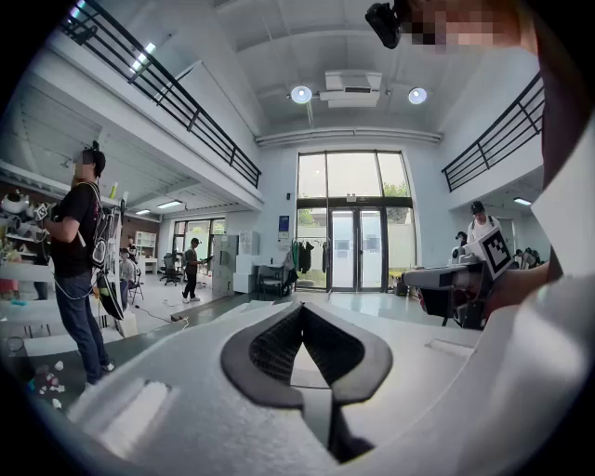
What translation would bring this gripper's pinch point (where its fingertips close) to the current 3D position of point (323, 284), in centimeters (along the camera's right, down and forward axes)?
(71.1, 139.4, 363.9)

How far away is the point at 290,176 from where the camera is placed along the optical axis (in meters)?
4.13

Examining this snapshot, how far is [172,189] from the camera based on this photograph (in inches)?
102.49

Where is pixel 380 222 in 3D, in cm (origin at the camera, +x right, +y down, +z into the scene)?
(237.1, -30.1, 364.7)

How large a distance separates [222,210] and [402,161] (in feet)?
20.38

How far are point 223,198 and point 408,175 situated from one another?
5678 mm

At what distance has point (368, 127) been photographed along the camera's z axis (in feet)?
10.93

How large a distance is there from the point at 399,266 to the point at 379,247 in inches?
30.48

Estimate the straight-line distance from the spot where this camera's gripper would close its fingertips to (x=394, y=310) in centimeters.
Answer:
314.0

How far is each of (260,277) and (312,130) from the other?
4.36 metres

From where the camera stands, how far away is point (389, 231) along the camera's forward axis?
11.648 feet

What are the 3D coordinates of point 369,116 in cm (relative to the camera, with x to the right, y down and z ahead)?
(241.3, -390.2, 357.4)

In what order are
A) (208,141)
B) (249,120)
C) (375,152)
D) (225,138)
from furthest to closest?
1. (375,152)
2. (249,120)
3. (225,138)
4. (208,141)

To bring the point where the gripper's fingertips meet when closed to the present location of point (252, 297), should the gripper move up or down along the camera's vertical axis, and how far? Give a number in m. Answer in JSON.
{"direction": "down", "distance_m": 1.512}

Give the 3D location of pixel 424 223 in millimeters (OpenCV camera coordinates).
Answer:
(3480, -264, 3068)

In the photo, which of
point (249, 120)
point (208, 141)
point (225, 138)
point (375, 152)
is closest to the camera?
point (208, 141)

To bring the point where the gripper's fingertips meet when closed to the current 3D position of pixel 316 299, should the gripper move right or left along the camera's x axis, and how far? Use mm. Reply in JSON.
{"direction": "right", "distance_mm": 446}

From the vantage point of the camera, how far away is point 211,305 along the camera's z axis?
2570 mm

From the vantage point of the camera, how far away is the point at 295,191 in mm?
4020

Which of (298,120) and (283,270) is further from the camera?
(298,120)

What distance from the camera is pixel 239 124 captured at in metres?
3.19

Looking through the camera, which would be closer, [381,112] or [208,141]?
[208,141]

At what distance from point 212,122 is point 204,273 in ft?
15.54

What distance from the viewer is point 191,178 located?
96.98 inches

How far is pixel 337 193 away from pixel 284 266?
258.4 cm

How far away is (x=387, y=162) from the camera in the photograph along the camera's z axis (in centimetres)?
382.3

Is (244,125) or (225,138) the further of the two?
(244,125)
